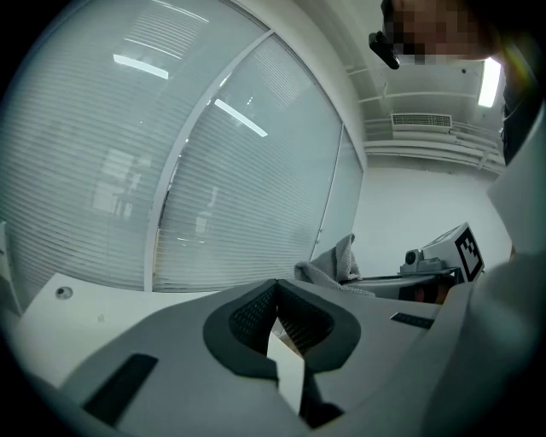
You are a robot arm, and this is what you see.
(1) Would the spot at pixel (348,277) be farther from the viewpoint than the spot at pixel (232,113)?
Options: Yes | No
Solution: No
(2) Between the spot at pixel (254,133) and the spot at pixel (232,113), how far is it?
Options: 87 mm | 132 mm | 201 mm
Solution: 132 mm
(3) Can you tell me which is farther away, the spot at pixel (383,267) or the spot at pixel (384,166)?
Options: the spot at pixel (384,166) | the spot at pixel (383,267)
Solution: the spot at pixel (384,166)
